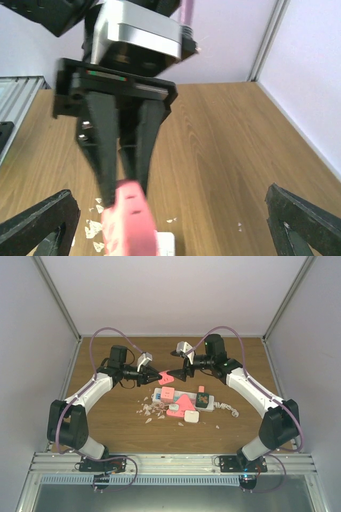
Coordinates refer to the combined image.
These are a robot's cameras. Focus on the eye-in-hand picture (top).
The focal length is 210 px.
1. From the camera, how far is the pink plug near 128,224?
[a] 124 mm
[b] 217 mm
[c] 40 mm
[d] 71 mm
[a] 124 mm
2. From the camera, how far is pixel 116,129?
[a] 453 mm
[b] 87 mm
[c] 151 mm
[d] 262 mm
[c] 151 mm
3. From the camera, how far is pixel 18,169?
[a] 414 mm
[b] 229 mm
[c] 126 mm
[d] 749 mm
[a] 414 mm
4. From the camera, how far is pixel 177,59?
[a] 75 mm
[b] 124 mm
[b] 124 mm
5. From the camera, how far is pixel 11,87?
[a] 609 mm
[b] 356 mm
[a] 609 mm
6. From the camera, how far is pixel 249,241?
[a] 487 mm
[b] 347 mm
[b] 347 mm
